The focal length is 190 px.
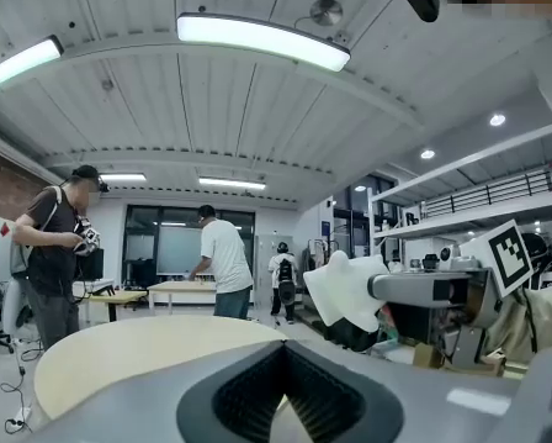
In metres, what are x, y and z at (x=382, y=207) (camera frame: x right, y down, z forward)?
(4.523, -0.694, 7.315)

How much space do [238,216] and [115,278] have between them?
151.35 inches

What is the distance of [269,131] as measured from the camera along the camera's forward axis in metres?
2.660

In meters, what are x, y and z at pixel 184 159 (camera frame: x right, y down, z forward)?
(-1.557, -1.084, 3.033)

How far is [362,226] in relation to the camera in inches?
264.18

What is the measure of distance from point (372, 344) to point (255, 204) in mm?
4608

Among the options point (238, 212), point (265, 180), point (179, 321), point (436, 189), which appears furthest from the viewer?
point (238, 212)

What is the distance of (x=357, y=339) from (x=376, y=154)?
8.696 feet

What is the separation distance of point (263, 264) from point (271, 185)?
202.0 centimetres

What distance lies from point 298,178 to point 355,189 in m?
4.376

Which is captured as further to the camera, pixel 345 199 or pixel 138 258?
pixel 345 199

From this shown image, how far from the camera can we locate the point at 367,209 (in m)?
7.014

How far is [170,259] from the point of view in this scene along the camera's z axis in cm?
471.0

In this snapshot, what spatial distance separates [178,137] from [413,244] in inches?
361.42

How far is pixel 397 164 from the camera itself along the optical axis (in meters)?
7.066

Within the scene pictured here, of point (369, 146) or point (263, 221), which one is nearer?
point (369, 146)

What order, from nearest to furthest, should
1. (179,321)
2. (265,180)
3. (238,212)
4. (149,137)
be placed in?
(179,321)
(149,137)
(265,180)
(238,212)

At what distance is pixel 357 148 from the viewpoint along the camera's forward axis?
2.868 metres

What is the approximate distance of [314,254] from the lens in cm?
520.9

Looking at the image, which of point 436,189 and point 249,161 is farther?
point 249,161

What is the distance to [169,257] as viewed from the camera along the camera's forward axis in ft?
15.483

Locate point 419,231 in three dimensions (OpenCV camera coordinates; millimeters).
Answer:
(1462, 54, 1608)

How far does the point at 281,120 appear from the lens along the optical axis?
95.24 inches
